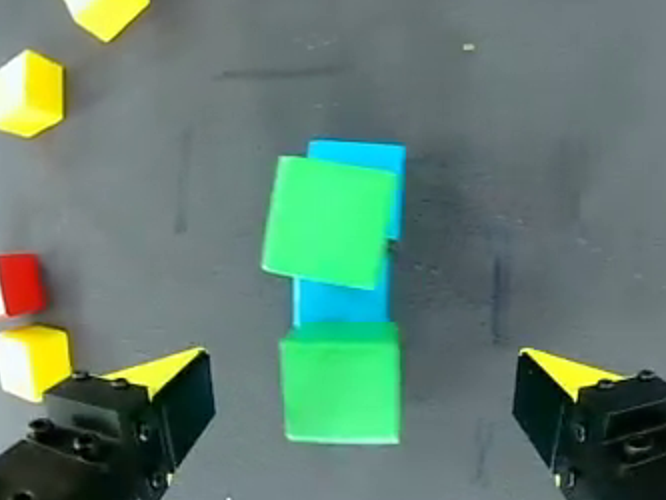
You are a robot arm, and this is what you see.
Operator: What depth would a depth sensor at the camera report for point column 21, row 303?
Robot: The depth of point column 21, row 303 is 16.7 centimeters.
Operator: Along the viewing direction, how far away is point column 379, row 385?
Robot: The depth of point column 379, row 385 is 10.5 centimeters.
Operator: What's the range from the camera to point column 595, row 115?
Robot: From where the picture was taken, point column 595, row 115 is about 14.6 centimeters away.
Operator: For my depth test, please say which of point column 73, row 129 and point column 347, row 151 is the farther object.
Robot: Between point column 73, row 129 and point column 347, row 151, the more distant from the lens is point column 73, row 129.
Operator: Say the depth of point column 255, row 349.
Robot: Point column 255, row 349 sits 17.0 centimeters from the camera.
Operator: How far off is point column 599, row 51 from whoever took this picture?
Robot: Point column 599, row 51 appears at a camera distance of 14.3 centimeters.
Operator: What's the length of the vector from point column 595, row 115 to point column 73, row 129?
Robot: Point column 595, row 115 and point column 73, row 129 sit about 24.4 centimeters from each other.
